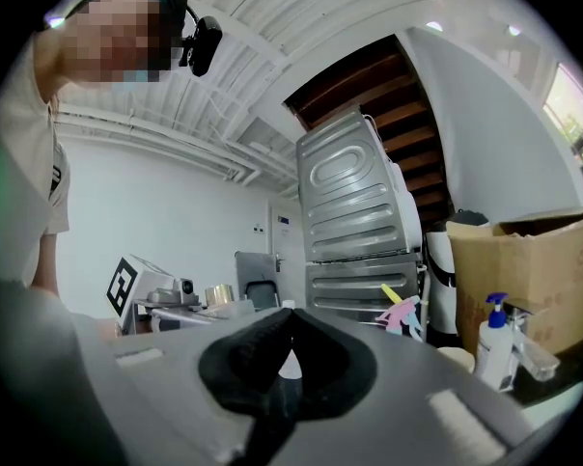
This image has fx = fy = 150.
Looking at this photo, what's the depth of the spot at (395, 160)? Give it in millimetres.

1379 mm.

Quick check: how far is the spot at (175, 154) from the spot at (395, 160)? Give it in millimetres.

2709 mm.

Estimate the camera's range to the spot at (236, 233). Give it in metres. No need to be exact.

2.03 m.

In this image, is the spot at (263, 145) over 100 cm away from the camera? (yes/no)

Yes.

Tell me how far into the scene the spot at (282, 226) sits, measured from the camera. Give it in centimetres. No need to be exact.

272 cm.

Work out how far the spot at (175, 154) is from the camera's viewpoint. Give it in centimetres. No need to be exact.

147 cm.

